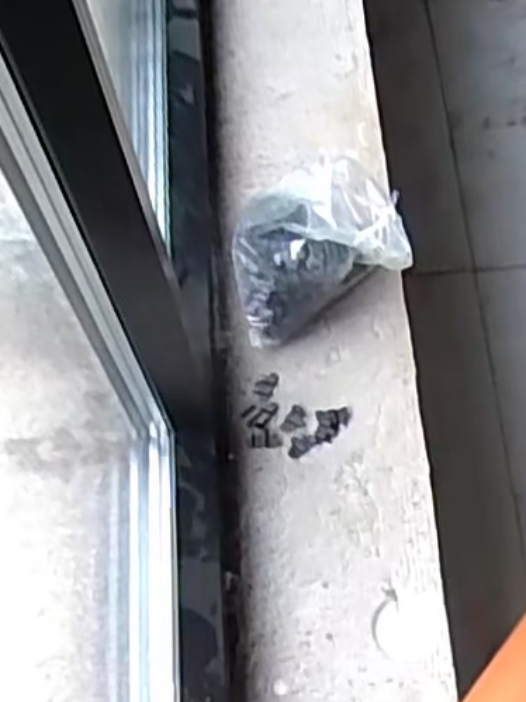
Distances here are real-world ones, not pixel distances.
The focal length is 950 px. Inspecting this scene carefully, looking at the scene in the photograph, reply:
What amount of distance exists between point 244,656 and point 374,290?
1.346ft

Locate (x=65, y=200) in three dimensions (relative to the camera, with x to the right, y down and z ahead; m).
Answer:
(-0.123, -0.092, 0.642)

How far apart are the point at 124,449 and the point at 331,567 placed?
23.6cm

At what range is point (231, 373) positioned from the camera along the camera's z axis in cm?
100.6

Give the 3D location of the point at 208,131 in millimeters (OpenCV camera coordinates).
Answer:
(-60, -254, 1195)

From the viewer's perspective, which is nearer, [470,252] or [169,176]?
[169,176]

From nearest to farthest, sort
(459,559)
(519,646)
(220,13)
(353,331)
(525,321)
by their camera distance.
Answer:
(519,646), (353,331), (220,13), (459,559), (525,321)

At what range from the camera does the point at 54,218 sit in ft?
2.151

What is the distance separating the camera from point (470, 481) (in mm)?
1557

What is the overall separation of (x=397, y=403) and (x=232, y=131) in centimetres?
42.3

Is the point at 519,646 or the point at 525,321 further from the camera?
the point at 525,321

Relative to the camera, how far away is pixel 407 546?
0.882m

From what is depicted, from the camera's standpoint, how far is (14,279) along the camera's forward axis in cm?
104.5

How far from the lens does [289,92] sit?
119.4 cm

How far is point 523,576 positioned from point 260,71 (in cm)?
82.7

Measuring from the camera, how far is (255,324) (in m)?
1.003

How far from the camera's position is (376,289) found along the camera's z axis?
1.022 m

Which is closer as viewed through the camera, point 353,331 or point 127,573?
point 127,573

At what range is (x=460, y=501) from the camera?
1.528m

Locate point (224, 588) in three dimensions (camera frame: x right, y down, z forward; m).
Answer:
(-0.036, 0.220, 0.864)

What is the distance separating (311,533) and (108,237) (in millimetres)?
324

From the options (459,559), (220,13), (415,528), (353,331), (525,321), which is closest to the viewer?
(415,528)

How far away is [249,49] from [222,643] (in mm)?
774
